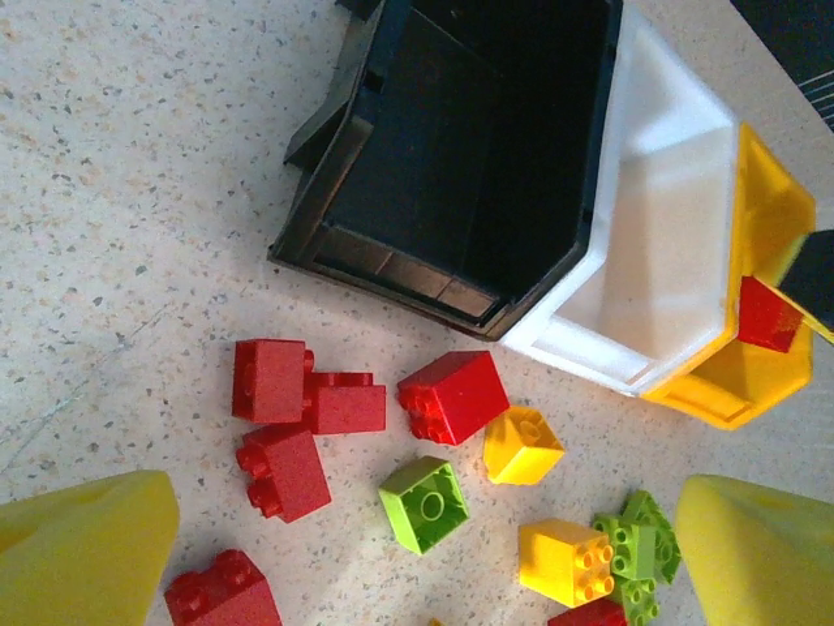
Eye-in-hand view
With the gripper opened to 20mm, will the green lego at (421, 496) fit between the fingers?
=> no
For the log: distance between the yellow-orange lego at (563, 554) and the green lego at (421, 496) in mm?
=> 93mm
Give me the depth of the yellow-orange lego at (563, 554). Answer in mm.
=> 267mm
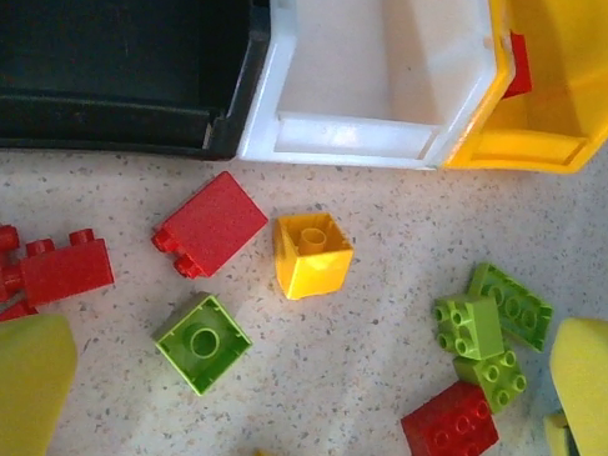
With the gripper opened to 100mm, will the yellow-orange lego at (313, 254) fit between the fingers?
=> yes
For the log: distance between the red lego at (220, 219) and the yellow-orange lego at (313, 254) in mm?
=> 50mm
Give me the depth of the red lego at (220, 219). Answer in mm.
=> 219mm
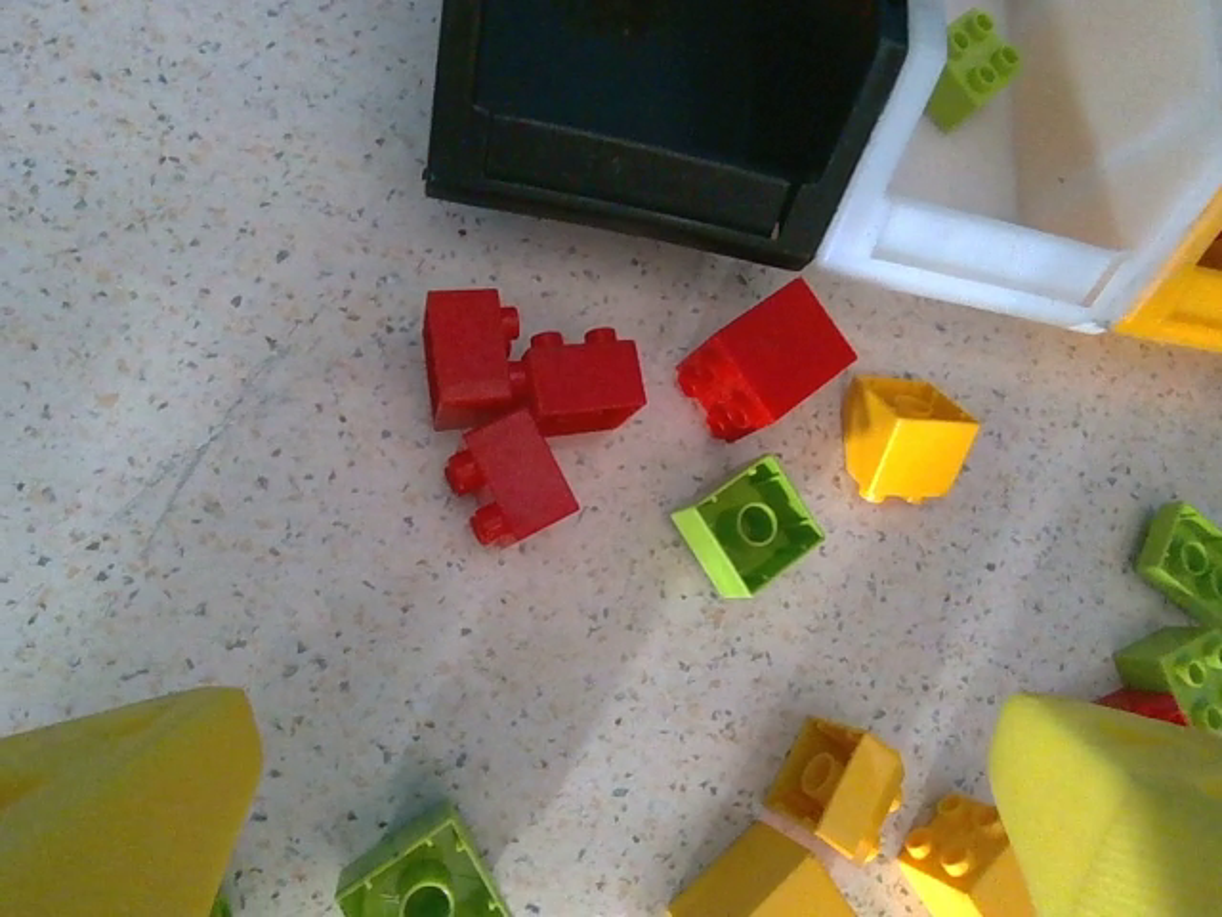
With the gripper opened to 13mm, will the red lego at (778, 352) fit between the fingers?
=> no
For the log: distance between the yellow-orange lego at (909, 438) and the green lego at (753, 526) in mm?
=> 59mm
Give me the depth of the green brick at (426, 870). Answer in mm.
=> 181mm
